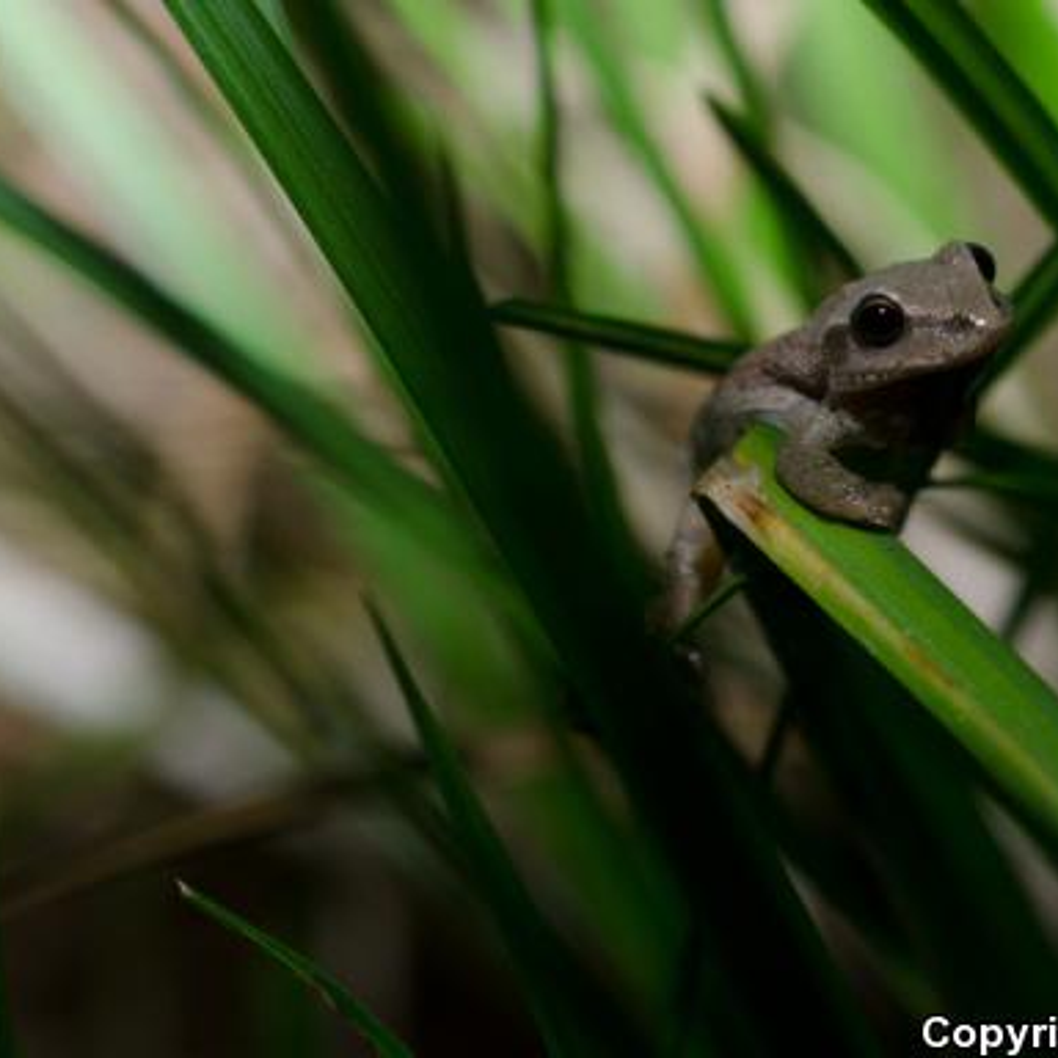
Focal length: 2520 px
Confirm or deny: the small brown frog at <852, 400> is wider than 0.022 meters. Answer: no
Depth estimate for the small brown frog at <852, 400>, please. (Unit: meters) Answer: 0.14
